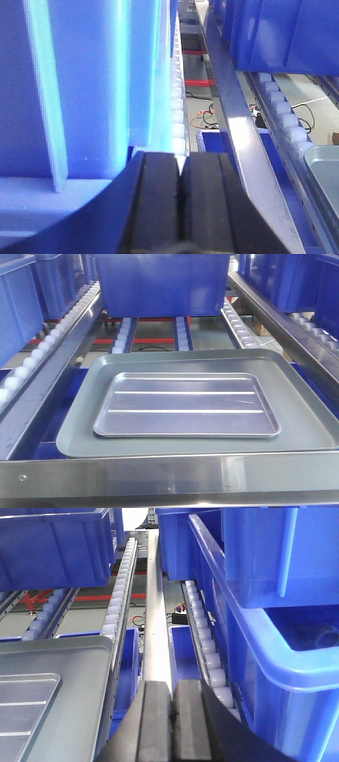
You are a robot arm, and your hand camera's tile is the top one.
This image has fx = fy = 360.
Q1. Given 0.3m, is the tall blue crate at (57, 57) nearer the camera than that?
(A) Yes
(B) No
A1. A

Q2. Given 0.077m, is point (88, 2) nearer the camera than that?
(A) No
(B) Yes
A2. A

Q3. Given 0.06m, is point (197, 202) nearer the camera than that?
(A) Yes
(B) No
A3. B

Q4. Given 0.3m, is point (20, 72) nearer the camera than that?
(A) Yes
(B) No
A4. A

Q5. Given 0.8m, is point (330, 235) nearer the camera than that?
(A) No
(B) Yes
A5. B

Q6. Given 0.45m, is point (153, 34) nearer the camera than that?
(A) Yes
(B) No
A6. A

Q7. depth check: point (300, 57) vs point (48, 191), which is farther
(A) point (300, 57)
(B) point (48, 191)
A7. A

